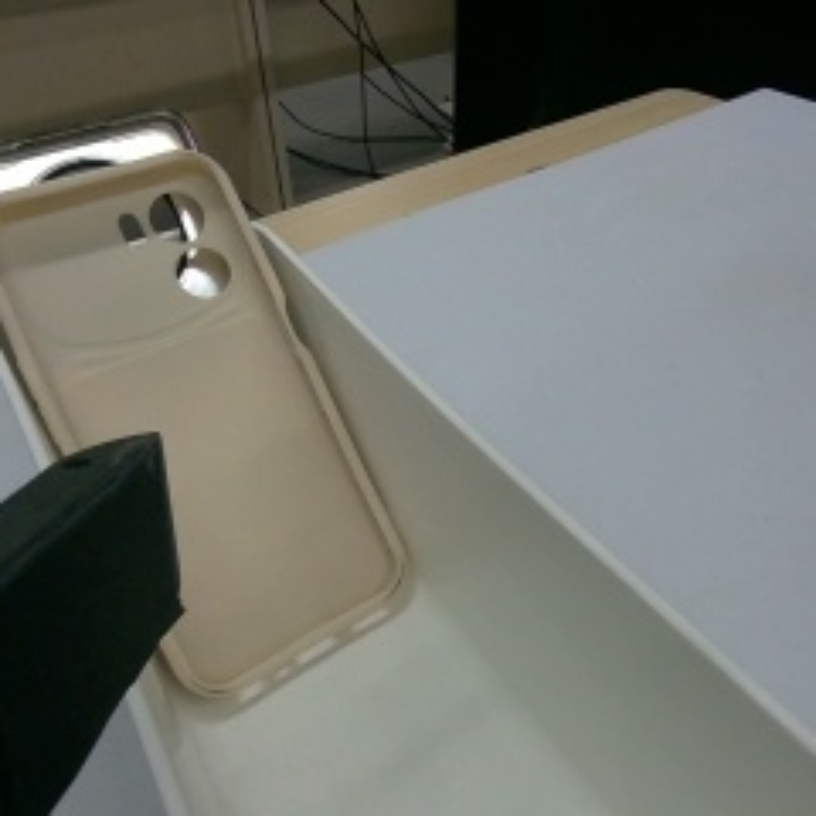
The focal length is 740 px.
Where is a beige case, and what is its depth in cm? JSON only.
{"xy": [141, 358], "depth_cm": 23.7}
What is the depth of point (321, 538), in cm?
24.6
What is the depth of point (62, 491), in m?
0.08
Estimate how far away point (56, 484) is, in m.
0.08
